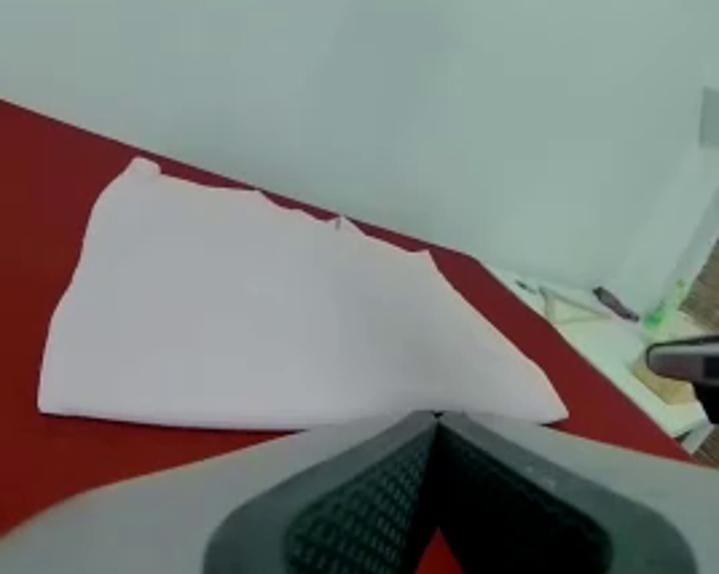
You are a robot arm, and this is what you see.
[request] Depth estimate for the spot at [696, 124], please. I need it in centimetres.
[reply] 108.2 centimeters
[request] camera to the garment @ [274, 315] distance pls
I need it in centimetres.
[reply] 41.8 centimeters
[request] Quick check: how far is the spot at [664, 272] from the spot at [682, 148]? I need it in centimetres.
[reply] 46.8 centimeters
